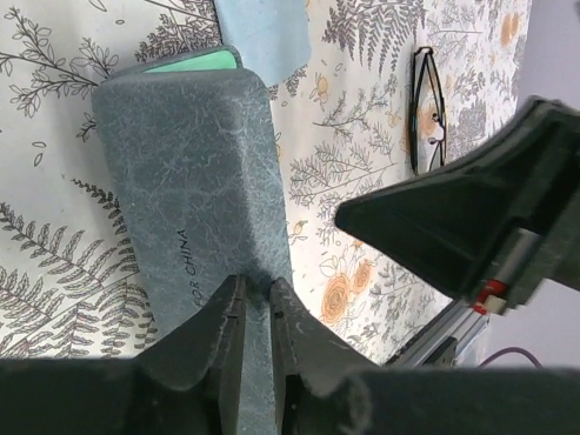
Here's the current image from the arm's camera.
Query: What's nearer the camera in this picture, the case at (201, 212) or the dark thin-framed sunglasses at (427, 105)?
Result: the case
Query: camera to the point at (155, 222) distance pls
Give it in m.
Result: The depth is 0.160 metres.
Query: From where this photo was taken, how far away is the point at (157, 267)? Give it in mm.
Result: Approximately 173 millimetres.
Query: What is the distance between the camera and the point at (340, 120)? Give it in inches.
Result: That's 12.7 inches.
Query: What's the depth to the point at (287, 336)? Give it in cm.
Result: It's roughly 9.4 centimetres from the lens.
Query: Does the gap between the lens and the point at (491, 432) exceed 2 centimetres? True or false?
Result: True.
